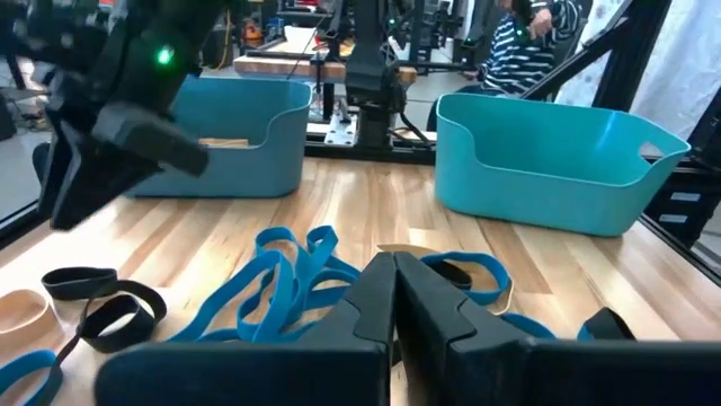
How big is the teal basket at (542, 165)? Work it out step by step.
Real size ≈ 24.3 cm
Edge pixels: (437, 148), (663, 181)
Size in the image = √((663 - 437)² + (181 - 148)²) = 228 px
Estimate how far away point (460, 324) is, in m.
0.064
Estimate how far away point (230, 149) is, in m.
0.424
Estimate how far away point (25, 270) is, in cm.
32.9
